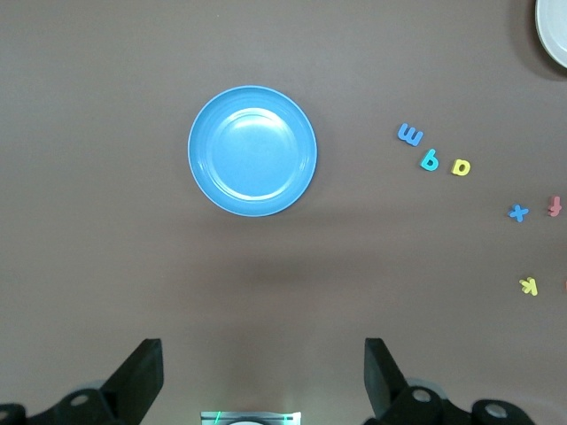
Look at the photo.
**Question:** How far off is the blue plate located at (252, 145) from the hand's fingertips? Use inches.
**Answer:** 16.4 in

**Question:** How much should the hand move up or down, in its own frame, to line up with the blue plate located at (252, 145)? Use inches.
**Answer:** up 5.5 in

